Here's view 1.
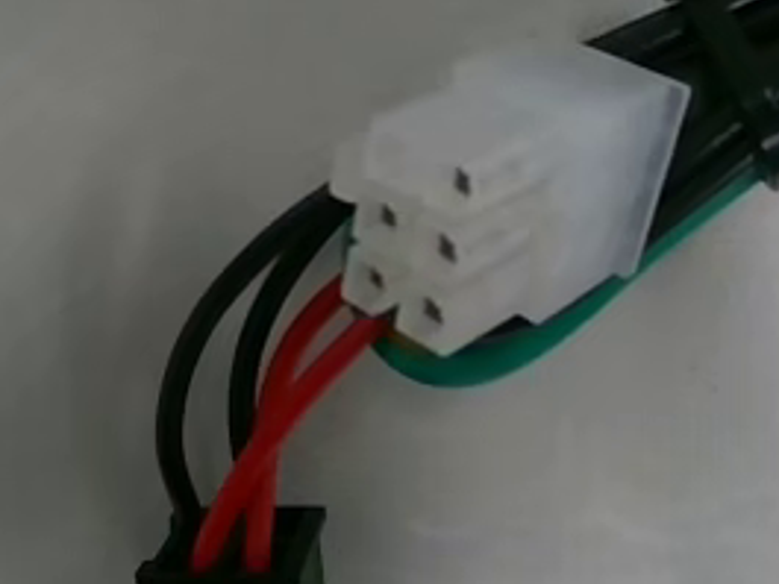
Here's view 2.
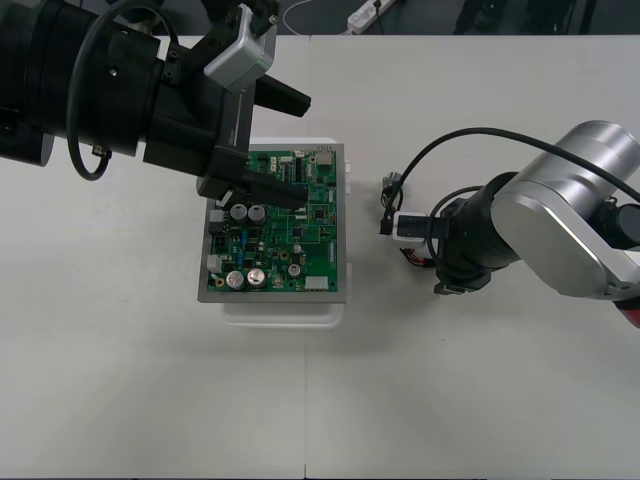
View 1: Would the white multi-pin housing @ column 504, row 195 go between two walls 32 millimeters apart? Yes.
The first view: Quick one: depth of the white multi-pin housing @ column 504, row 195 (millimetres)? ~63 millimeters.
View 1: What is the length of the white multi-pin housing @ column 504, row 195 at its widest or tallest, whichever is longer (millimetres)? ~25 millimeters.
